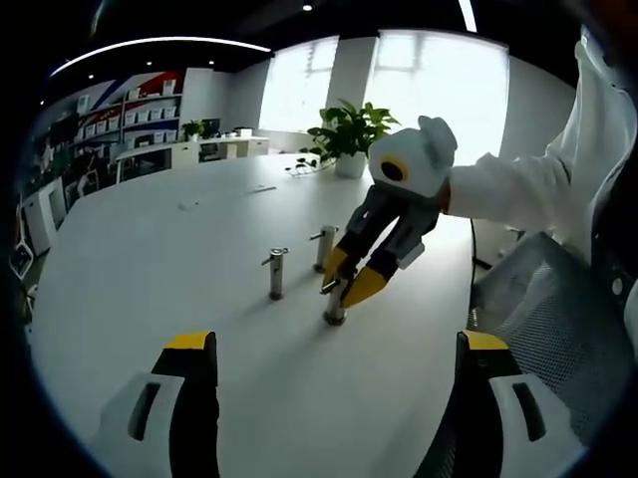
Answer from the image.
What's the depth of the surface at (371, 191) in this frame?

227 mm

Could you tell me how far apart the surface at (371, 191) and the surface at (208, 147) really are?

4433 mm

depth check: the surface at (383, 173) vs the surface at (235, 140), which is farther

The surface at (235, 140)

